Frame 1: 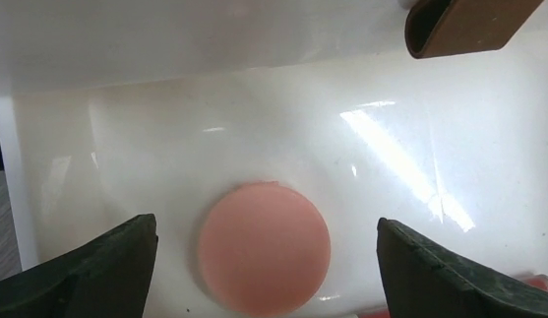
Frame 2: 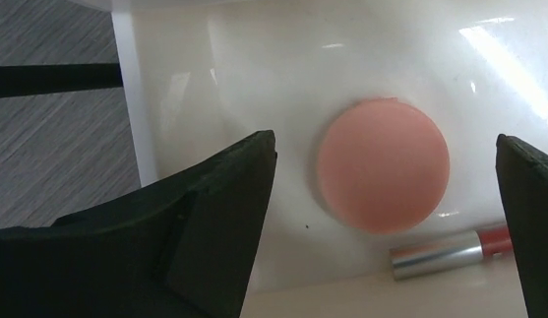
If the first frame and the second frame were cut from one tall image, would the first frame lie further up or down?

Up

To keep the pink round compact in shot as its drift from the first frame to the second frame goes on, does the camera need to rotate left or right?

Right

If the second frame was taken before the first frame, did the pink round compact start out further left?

No

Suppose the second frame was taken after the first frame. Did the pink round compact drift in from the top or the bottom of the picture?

The bottom

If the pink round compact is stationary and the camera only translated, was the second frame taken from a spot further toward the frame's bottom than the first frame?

Yes

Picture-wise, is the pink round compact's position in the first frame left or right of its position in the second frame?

Left

